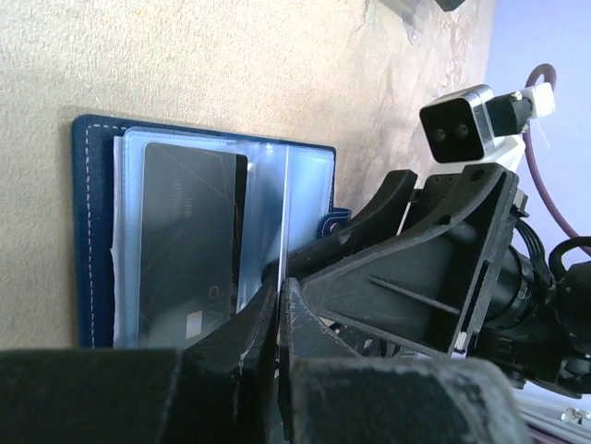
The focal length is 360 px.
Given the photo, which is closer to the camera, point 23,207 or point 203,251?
point 23,207

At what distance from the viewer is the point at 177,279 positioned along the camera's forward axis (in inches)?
5.71

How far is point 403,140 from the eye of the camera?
0.34 m

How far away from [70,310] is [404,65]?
30.9 cm

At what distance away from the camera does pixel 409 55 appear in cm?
31.9

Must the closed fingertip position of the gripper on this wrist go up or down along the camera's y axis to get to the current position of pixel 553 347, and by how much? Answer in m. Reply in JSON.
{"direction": "down", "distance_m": 0.059}

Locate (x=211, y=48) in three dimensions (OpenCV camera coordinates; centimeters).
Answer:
(-3.7, -7.4, 15.1)

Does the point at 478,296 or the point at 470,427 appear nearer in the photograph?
the point at 470,427

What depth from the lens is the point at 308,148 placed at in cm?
20.6

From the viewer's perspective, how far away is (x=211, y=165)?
150mm

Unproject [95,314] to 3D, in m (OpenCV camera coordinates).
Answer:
(-0.071, 0.031, 0.123)

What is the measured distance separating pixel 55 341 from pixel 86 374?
0.367 ft

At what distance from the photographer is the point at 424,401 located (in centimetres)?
3.0

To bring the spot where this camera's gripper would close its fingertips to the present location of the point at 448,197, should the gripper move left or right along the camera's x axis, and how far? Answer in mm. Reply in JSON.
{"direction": "right", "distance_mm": 83}

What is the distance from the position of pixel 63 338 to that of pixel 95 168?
0.06 meters

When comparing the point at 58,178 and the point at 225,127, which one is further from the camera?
the point at 225,127

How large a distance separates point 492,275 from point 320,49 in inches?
6.23

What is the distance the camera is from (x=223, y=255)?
16.4 centimetres

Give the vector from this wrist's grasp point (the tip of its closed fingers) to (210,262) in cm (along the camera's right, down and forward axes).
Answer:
(-3.1, -0.9, 0.9)

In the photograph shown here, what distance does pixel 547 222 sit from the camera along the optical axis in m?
0.58

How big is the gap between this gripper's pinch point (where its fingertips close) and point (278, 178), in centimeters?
6.3

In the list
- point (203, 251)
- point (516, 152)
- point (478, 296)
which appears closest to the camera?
point (203, 251)

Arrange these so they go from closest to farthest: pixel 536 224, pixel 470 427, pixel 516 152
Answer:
pixel 470 427
pixel 516 152
pixel 536 224

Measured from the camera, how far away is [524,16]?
562mm

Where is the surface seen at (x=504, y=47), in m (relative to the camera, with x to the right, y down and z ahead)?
(0.335, -0.290, 0.581)

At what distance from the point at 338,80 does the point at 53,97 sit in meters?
0.17

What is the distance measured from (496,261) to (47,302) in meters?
0.19
